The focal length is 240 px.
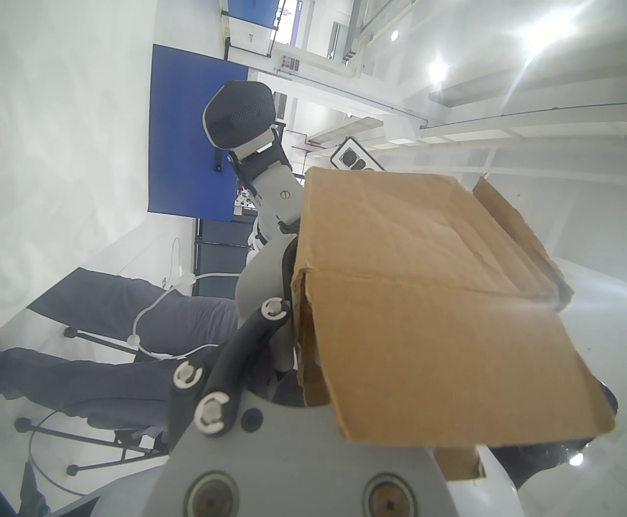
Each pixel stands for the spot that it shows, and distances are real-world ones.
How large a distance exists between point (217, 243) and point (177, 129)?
4885 mm

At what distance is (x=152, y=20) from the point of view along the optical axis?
1.311 ft

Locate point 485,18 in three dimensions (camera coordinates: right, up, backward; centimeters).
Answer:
(305.4, 405.6, -347.1)

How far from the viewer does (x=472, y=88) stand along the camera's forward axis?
15.182ft

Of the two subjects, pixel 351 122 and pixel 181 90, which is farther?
pixel 351 122

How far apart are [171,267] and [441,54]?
21.499ft

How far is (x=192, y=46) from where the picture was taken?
2.867 m

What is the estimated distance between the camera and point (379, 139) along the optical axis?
654.8cm

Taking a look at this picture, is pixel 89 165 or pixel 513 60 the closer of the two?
pixel 89 165

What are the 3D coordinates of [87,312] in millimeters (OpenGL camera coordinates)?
(-689, -173, -708)

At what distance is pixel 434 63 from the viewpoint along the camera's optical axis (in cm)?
477.3

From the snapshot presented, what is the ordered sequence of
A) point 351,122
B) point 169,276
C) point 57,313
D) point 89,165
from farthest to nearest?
point 351,122, point 169,276, point 57,313, point 89,165

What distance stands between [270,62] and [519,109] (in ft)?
17.675

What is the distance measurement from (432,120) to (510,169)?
228.0 cm

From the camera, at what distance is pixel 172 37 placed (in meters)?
2.161

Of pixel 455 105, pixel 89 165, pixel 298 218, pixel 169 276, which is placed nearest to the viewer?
pixel 298 218

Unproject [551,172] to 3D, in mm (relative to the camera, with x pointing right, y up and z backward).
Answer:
(4414, 1536, -3852)

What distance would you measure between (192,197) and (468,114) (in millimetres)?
6735

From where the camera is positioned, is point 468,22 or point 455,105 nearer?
point 468,22

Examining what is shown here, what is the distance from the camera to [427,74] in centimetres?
504.7

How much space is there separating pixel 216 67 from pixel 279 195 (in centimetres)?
57.1

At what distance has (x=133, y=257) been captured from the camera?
83.36 inches

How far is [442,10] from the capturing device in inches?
154.63
